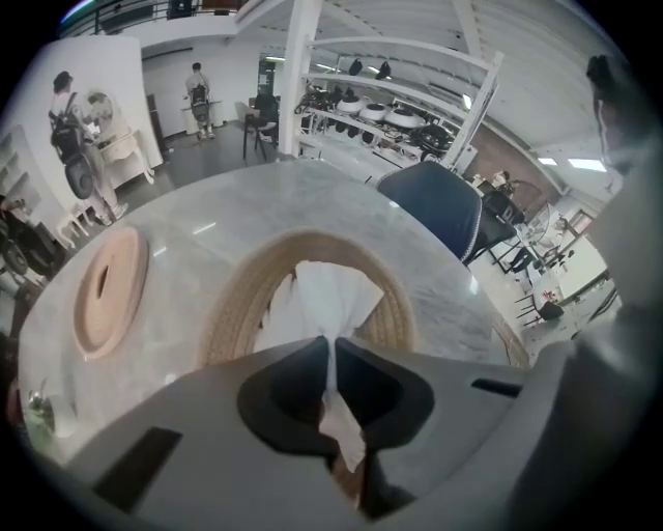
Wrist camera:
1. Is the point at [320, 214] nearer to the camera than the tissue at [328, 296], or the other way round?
The tissue at [328, 296].
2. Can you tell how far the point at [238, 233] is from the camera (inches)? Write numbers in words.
Nine inches.
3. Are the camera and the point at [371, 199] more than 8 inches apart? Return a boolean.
True
